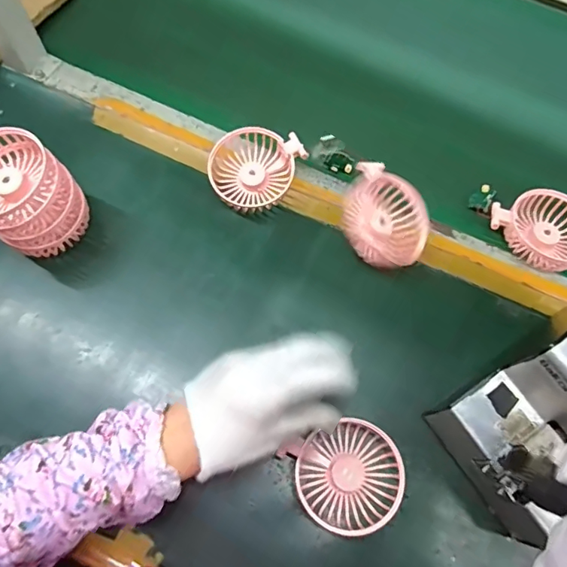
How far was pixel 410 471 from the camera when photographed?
42.9 cm

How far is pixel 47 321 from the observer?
1.551 ft

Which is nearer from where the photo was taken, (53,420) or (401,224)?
(53,420)

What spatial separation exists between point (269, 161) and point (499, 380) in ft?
1.037

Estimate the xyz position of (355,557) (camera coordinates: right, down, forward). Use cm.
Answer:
(6.1, 23.1, 40.5)

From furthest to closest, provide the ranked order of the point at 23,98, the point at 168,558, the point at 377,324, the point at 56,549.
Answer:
the point at 23,98 → the point at 377,324 → the point at 168,558 → the point at 56,549

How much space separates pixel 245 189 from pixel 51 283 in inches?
8.81

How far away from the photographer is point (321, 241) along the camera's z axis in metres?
0.505

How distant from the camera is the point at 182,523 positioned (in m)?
0.411

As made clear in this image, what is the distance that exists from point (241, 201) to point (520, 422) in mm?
335

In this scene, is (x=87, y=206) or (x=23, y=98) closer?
(x=87, y=206)

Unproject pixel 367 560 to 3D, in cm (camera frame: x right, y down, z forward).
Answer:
(7.0, 23.3, 40.4)

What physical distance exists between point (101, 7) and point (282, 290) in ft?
1.494

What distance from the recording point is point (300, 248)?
50.6cm

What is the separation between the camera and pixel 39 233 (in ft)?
1.498

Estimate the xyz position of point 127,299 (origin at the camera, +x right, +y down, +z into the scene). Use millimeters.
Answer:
(-160, 17, 494)

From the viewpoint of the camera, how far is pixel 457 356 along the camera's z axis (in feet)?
1.503

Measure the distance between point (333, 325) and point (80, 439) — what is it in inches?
9.65

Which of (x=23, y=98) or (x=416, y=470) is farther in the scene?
(x=23, y=98)

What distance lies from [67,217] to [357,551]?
409 mm

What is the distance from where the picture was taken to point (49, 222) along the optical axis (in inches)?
18.09

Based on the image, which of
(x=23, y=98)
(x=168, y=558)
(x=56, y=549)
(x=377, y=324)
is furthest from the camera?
(x=23, y=98)

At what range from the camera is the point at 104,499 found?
32.9cm
